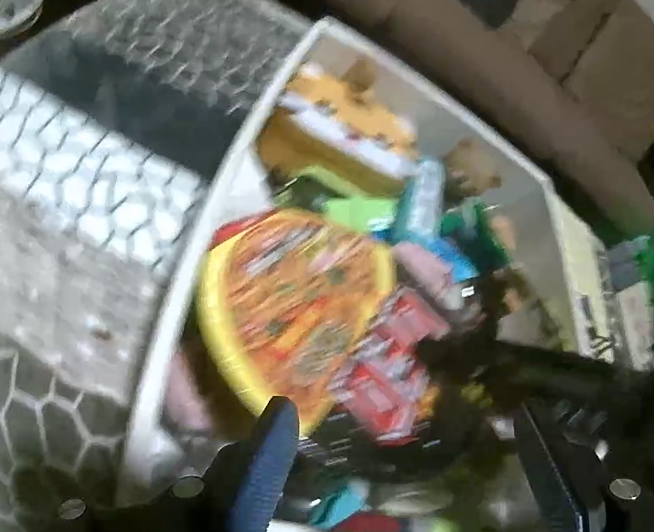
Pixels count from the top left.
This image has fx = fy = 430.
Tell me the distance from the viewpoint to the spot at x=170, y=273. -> It's roughly 286 mm from the lens.
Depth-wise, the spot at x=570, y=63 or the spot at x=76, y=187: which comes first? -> The spot at x=76, y=187 is closest.
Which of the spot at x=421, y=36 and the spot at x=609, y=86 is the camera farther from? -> I'd go with the spot at x=609, y=86.
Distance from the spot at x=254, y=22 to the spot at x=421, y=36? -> Somewhere around 616 mm.
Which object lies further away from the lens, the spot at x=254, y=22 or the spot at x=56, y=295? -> The spot at x=254, y=22, it's more distant.
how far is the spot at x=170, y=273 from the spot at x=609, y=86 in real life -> Around 1719 mm.
